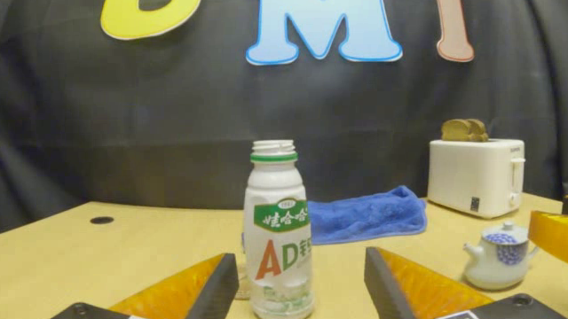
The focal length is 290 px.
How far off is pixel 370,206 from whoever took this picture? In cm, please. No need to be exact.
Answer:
~53 cm
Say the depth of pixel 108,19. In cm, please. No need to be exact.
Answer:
~57 cm
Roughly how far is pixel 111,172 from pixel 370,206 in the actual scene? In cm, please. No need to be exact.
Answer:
~64 cm
